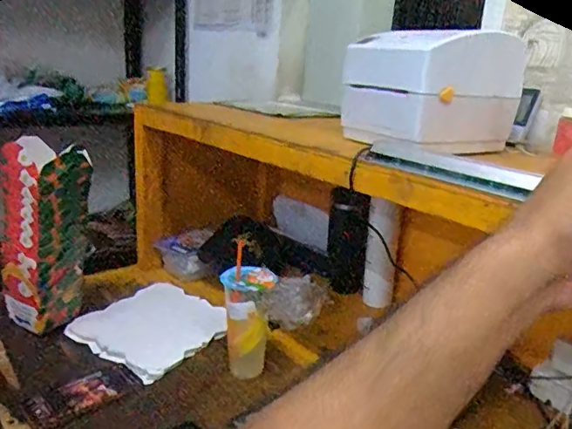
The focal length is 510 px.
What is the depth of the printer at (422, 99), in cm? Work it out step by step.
Opposite edges: (342, 91), (522, 91)
Real size: about 26.8 cm
Size in the image = 522 - 342 = 180 px
Depth = focal length * real size / size in the image = 510 * 26.8 / 180 = 75.9 cm
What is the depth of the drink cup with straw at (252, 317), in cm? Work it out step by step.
Opposite edges: (239, 239), (250, 378)
Real size: about 23.5 cm
Size in the image = sqrt((250 - 239)^2 + (378 - 239)^2) = 139 px
Depth = focal length * real size / size in the image = 510 * 23.5 / 139 = 86.2 cm
